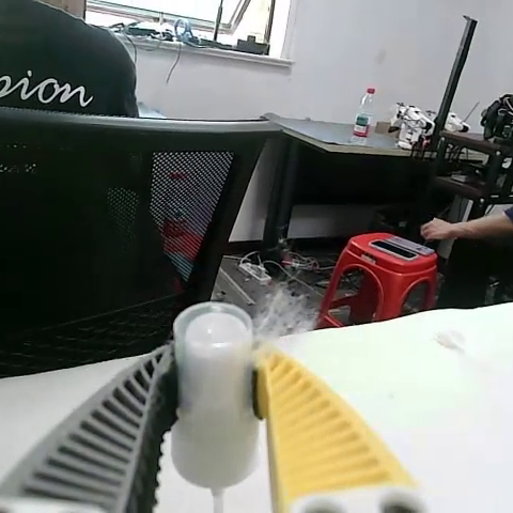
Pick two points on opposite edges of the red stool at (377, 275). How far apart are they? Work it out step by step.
Physical size ≈ 34.1 cm
Edge pixels: (329, 283), (436, 267)
Size in the image = √((436 - 329)² + (283 - 267)²) = 108 px
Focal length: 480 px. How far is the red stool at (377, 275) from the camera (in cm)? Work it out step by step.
Depth = focal length · physical size / size in the image = 480 · 34.1 / 108 = 151.6 cm
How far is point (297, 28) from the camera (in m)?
2.00
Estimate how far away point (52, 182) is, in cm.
46.6
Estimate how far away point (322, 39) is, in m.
2.05
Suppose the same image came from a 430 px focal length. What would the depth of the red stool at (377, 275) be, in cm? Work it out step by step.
Depth = focal length · physical size / size in the image = 430 · 34.1 / 108 = 135.8 cm
